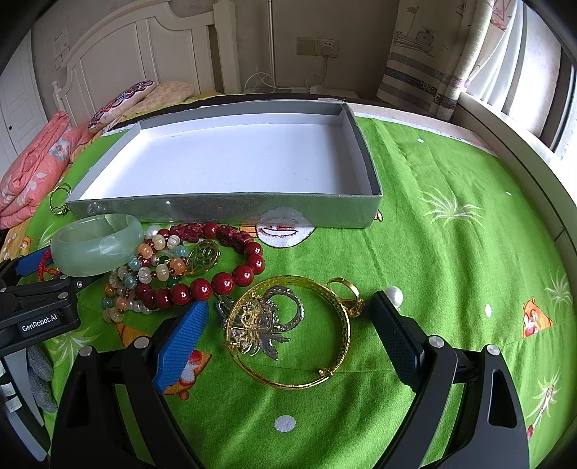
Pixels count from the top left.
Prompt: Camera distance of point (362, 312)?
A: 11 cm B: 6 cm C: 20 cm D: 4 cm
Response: A

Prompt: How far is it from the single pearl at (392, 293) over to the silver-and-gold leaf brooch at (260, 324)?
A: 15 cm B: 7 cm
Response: B

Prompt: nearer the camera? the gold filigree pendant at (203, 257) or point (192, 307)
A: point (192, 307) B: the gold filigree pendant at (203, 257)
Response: A

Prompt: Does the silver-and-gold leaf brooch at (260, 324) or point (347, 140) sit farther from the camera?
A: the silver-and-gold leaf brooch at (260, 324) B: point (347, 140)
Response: B

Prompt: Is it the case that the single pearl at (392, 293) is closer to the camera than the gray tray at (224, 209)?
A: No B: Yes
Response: B

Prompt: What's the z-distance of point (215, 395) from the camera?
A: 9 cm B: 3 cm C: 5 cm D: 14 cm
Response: A

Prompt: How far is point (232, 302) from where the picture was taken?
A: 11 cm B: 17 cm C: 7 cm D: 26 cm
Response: A

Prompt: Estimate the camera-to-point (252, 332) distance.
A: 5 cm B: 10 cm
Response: B

